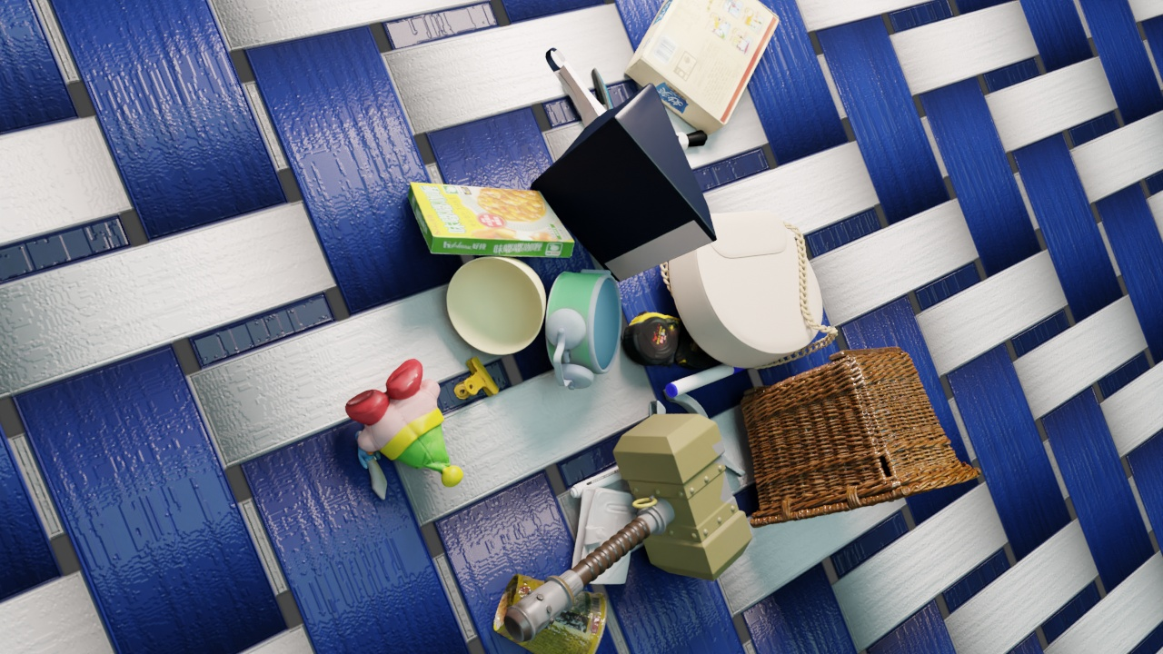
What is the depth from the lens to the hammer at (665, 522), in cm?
94.2
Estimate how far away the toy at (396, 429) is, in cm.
92.1
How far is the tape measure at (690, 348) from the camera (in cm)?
111.5
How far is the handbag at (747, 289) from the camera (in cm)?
110.3
